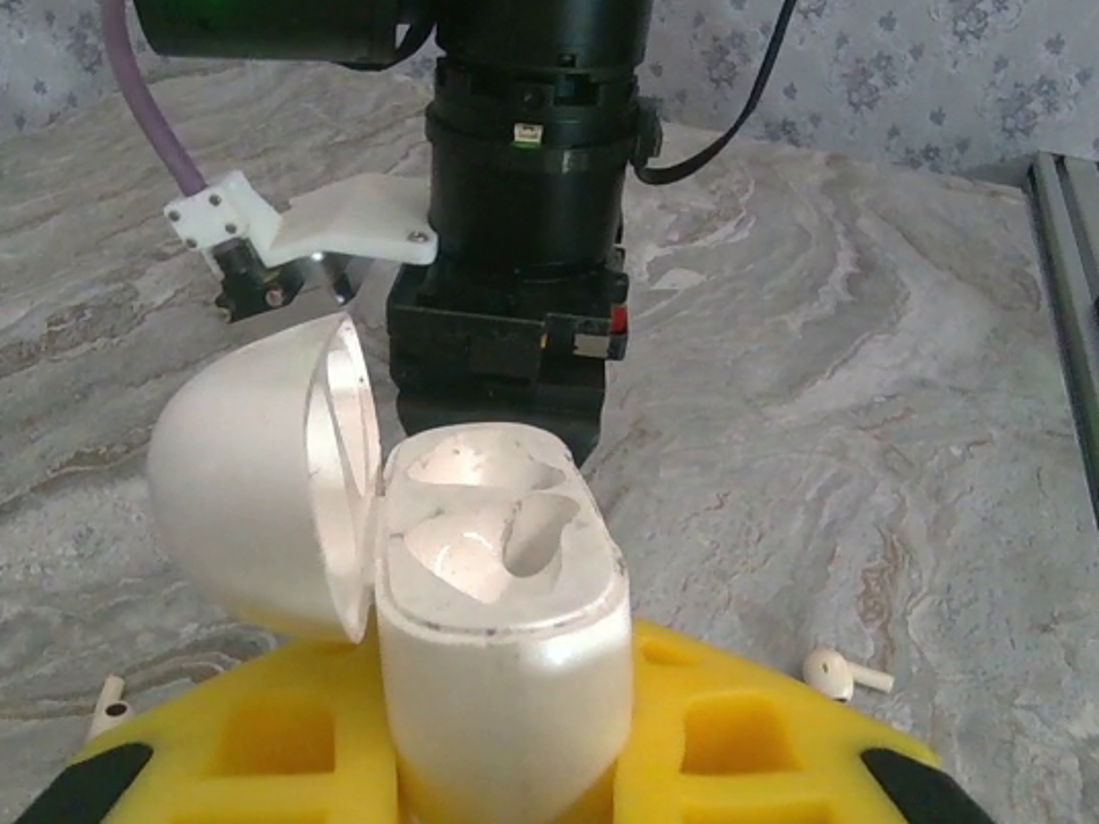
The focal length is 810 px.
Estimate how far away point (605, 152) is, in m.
0.21
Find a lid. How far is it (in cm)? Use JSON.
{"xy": [265, 449], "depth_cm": 6.0}
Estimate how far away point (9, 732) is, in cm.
25.3
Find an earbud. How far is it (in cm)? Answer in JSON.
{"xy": [825, 671], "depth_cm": 26.6}
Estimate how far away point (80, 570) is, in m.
0.30
